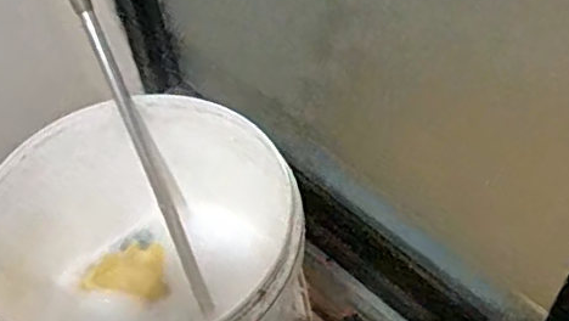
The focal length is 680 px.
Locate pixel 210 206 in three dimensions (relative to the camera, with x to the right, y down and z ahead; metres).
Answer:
(-0.092, 0.058, 0.848)

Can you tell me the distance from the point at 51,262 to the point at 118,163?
5.45 inches

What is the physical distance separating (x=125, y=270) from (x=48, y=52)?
2.260ft

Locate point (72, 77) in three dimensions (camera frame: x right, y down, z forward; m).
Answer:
(-0.434, -0.169, 1.405)

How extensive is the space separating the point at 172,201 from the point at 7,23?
2.316 ft

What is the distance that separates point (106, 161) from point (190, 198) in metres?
0.110

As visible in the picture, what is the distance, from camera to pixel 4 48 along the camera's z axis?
1285 mm

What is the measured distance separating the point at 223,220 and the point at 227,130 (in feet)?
0.435

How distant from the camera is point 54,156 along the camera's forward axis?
2.399 feet

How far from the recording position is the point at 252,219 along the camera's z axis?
0.868 m

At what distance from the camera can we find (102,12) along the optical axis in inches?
39.62

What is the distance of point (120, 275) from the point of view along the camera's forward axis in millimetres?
817

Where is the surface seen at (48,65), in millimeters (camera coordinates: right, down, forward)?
(-473, -190, 1379)

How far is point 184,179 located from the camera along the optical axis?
81.8cm

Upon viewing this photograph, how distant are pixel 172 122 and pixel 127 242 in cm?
18.5

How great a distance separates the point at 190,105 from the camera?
0.760 meters

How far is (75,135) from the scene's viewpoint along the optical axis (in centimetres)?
74.3

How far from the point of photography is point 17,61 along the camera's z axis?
1319 millimetres
